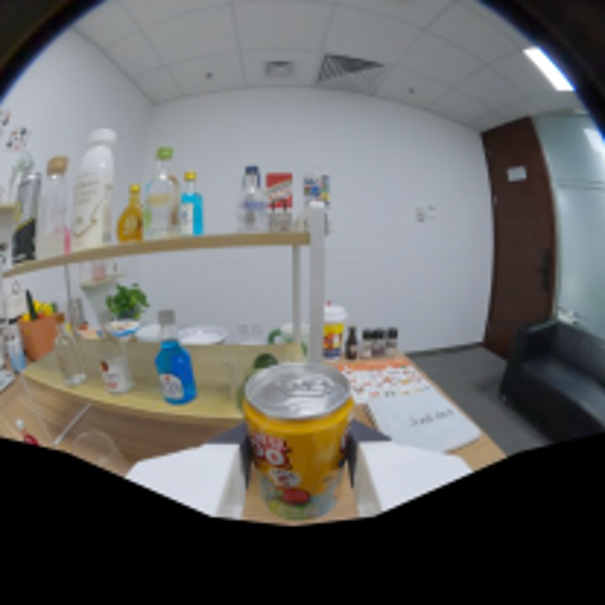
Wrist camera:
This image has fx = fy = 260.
<question>Distance, the two-tier wooden shelf located at x=185, y=244 to the yellow drink can located at x=299, y=439? Answer in centimeters. Return JSON.</question>
<answer>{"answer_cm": 16.5}</answer>
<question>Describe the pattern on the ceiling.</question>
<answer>A grid of square panels</answer>
<question>Estimate the camera's range to the spot at x=387, y=223. Answer in centimeters. Return JSON.</question>
<answer>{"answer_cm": 203.9}</answer>
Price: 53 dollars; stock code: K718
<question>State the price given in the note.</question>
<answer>53 dollars</answer>
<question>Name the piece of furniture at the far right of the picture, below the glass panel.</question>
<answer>It is a black sofa or armchair.</answer>
<question>Estimate, in the real 3D scene, the distance from the potted plant located at x=127, y=305 to the blue bottle located at x=176, y=372. Answer in centimeters. Return JSON.</question>
<answer>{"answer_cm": 138.8}</answer>
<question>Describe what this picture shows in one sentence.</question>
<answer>A fisheye view of an office-like room shows a can held between the gripper's jaws, with a shelf of bottles on the left and a dark door and black sofa on the right.</answer>
